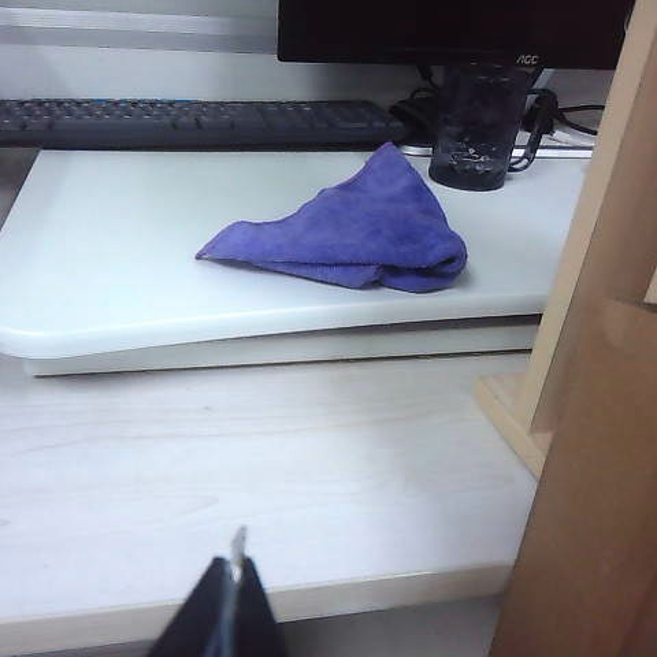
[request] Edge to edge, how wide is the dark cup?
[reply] That'd be about 2.7 in.
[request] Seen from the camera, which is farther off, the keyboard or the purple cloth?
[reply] It's the keyboard.
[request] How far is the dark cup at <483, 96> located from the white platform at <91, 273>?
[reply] Estimated: 14.4 in.
